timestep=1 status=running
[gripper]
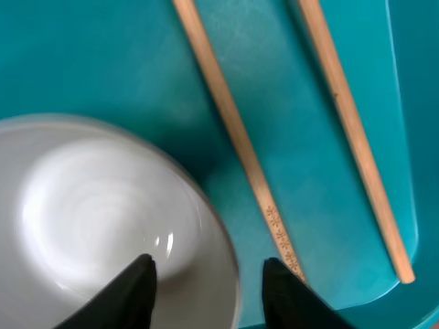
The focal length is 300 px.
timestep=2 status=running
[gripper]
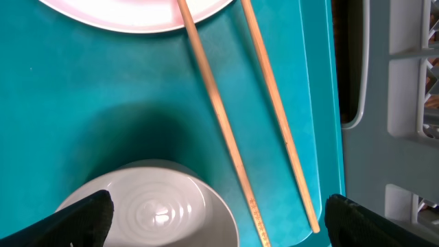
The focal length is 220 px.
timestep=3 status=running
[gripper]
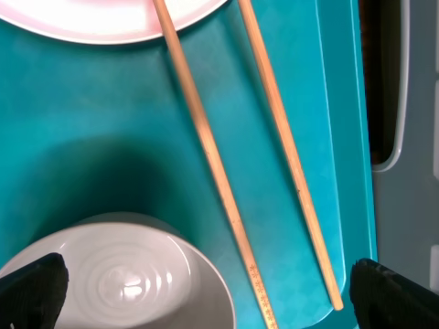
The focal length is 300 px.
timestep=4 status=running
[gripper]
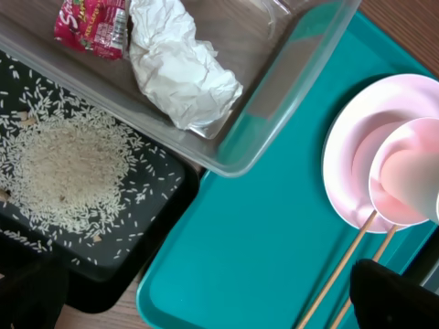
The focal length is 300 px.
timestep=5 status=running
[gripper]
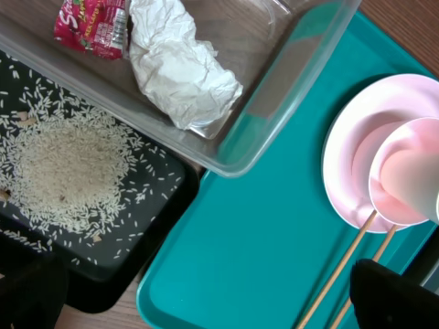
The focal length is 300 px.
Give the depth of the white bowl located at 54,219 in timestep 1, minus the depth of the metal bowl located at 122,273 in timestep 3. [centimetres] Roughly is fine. -4 cm
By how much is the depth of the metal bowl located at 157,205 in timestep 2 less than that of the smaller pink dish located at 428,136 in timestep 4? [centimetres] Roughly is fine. 16 cm
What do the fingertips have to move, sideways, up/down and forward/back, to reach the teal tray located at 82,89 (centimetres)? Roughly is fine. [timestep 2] 10 cm left, 2 cm up, 8 cm forward
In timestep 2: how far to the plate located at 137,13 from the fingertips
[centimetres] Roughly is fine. 13 cm
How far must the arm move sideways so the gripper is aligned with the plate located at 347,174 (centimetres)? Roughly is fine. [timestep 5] 16 cm right
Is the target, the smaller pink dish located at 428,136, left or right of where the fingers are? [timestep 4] right
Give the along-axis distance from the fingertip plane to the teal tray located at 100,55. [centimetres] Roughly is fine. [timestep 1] 7 cm
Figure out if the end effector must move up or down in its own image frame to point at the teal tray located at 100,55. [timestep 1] up
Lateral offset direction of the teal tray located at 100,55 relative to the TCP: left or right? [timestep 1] left
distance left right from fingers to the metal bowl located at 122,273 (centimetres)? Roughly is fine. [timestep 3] 5 cm left
